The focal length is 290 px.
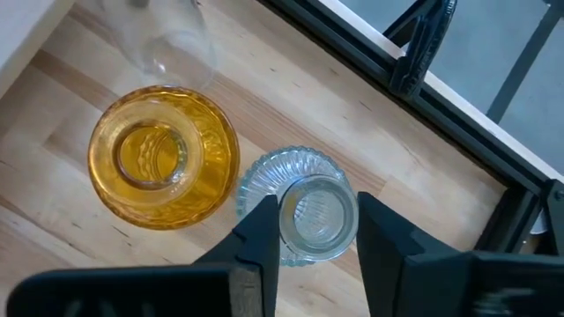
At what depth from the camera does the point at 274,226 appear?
0.087 metres

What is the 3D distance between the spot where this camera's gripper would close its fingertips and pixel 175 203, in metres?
0.065

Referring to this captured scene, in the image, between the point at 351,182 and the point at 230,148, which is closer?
the point at 230,148

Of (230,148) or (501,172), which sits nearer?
(230,148)

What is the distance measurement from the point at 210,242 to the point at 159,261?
0.126 ft

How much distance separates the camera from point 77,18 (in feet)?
0.683

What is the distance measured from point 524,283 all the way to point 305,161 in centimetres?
10.6

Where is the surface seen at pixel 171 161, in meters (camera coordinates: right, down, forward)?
(-0.052, 0.001, 0.127)

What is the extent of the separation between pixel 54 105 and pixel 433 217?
312 mm

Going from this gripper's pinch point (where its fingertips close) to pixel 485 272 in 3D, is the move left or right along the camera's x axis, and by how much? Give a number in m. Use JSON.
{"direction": "right", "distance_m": 0.019}

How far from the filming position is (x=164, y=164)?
12.7 cm

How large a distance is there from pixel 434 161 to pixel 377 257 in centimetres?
20.2

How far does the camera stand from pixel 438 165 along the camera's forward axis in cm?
25.0

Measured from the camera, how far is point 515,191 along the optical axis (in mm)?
248

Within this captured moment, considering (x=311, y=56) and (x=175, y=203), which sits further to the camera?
(x=311, y=56)

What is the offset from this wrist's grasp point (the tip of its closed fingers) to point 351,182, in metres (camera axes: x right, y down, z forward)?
(0.042, 0.001, 0.127)

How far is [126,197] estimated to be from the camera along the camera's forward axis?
12.4 cm

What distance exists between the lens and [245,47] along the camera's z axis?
0.745 feet

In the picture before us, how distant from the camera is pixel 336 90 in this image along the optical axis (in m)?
0.238

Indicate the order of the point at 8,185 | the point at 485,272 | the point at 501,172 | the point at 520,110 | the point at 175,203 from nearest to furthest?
the point at 485,272 < the point at 175,203 < the point at 8,185 < the point at 501,172 < the point at 520,110

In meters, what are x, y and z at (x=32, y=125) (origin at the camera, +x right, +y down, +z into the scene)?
(-0.182, -0.024, 0.201)

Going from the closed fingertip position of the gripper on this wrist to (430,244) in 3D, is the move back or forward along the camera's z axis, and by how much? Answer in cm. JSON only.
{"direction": "back", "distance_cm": 4.2}

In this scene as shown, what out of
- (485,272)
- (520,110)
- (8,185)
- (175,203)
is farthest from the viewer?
(520,110)

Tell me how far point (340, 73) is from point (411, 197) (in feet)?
0.402

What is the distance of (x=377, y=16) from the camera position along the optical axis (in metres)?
1.171

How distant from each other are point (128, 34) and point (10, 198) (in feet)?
0.468

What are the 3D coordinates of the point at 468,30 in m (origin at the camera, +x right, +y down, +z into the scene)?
(0.797, -0.568, 1.246)
